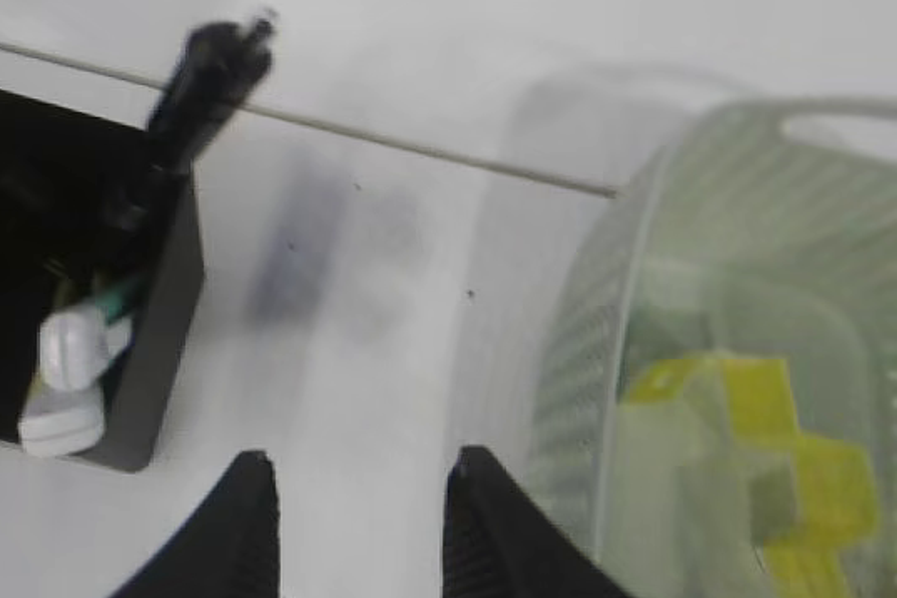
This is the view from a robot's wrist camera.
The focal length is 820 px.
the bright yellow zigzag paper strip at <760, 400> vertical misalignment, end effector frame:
70 mm down
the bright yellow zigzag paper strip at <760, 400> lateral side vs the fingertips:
right
